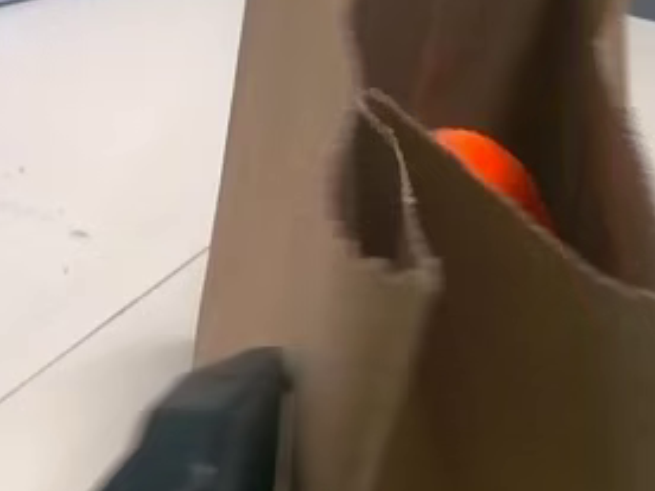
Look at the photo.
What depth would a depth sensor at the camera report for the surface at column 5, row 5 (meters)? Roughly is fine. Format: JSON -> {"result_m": 0.59}
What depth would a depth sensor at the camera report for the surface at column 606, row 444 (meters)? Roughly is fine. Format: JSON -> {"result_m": 0.08}
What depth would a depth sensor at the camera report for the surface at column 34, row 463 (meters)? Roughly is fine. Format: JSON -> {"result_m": 0.25}
